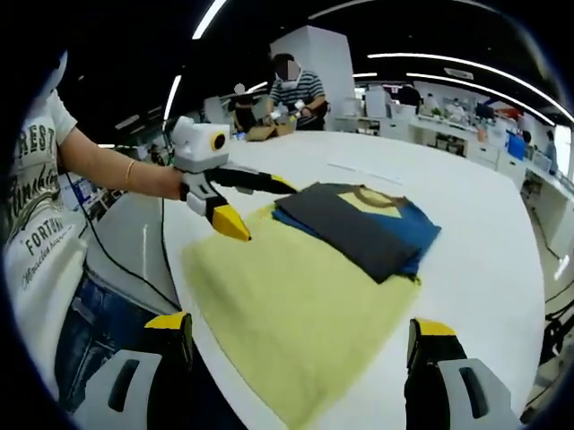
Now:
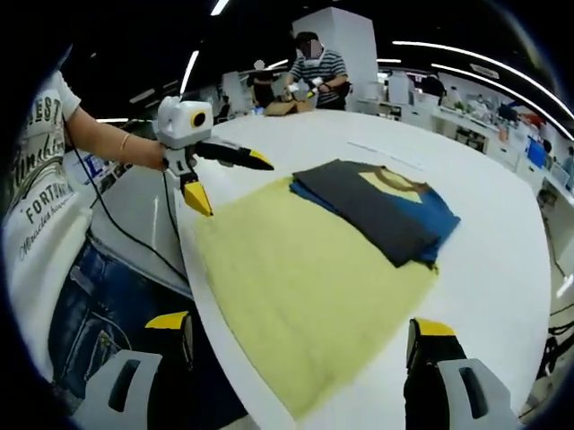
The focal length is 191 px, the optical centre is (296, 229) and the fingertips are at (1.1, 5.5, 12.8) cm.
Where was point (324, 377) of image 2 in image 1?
[316, 392]
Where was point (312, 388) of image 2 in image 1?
[305, 402]
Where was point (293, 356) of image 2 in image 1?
[285, 372]
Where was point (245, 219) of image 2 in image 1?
[231, 248]
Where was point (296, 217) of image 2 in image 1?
[279, 243]
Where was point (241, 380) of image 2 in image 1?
[237, 395]
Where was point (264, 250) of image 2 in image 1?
[251, 276]
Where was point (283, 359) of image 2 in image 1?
[276, 375]
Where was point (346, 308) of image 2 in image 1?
[332, 326]
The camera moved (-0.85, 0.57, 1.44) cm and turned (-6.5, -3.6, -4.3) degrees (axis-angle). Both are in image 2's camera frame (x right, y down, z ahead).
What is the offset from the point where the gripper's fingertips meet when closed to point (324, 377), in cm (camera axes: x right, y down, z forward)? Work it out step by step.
In image 1: (316, 392)
Lens distortion: too large to triangulate
Depth by eye ≈ 14.0 cm
Right of the camera ≈ 2.6 cm
Down from the camera ≈ 14.1 cm
Offset = (right, down, depth) - fingertips = (2.6, 14.1, 14.0) - (1.1, 5.5, 12.8) = (1.5, 8.6, 1.2) cm
Is that point where the fingertips would close? no
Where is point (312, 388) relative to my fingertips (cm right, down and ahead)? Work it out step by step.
In image 1: (305, 402)
Lens distortion: too large to triangulate
Depth by eye ≈ 13.3 cm
Right of the camera ≈ 1.5 cm
Down from the camera ≈ 15.1 cm
Offset = (right, down, depth) - fingertips = (1.5, 15.1, 13.3) - (1.1, 5.5, 12.8) = (0.4, 9.6, 0.5) cm
Is that point where the fingertips would close? no
